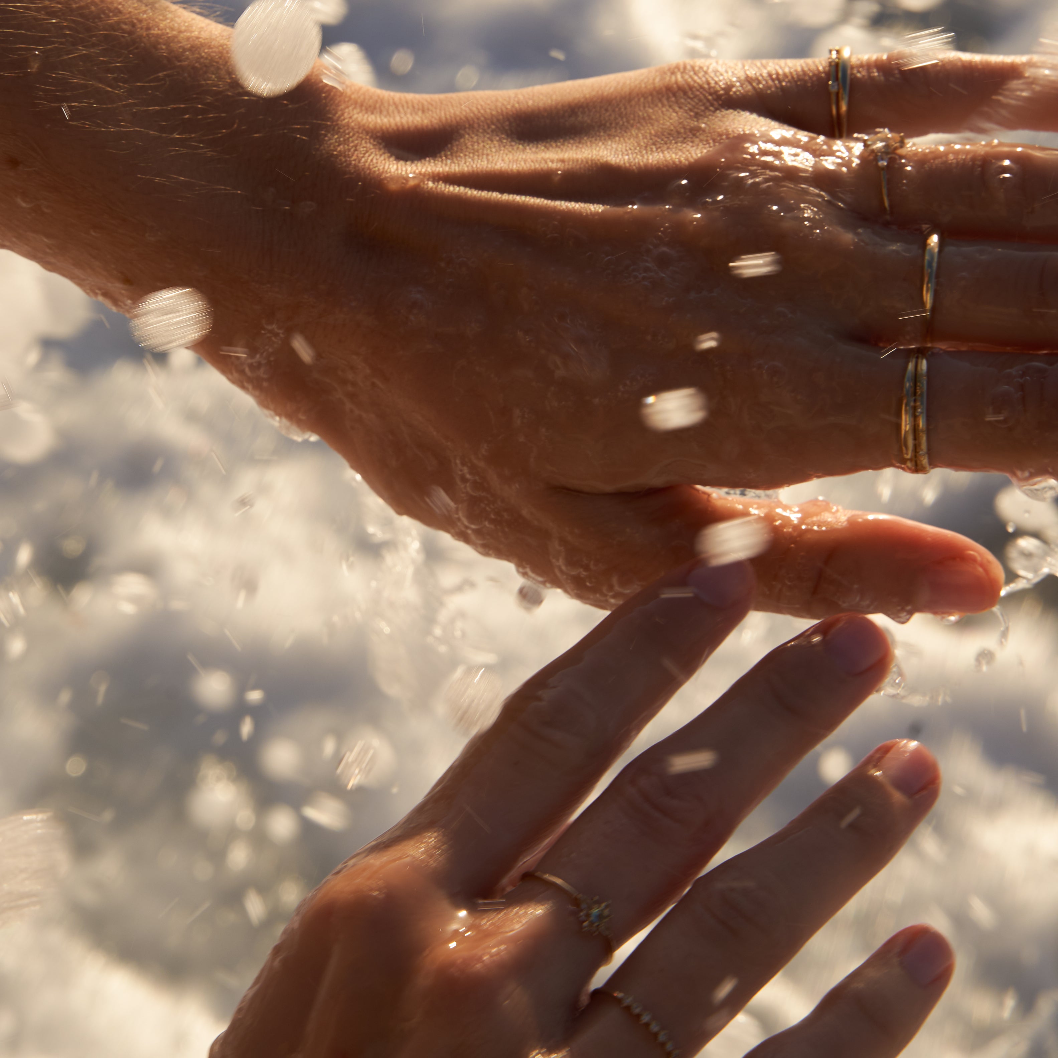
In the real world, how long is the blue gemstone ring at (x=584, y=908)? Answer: Looks like 1.9cm.
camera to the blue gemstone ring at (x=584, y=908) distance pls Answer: The depth is 25.5cm.
